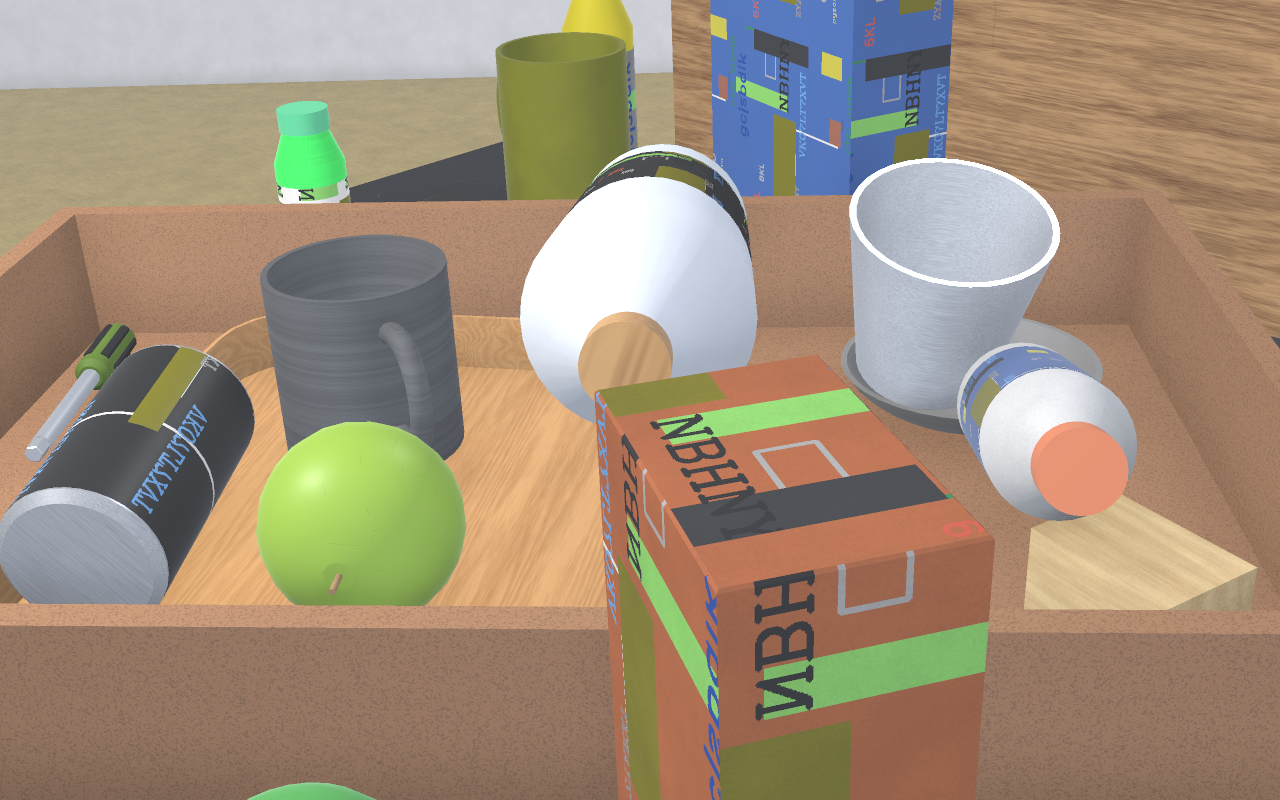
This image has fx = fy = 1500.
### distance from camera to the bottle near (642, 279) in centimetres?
50.8 cm

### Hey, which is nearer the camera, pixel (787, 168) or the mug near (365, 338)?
the mug near (365, 338)

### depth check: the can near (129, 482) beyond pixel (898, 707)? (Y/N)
Y

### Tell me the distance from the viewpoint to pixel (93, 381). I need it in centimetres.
77.3 cm

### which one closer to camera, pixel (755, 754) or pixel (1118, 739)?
pixel (755, 754)

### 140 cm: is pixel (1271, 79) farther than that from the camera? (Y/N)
N

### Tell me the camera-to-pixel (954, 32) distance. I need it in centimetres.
108.7 cm

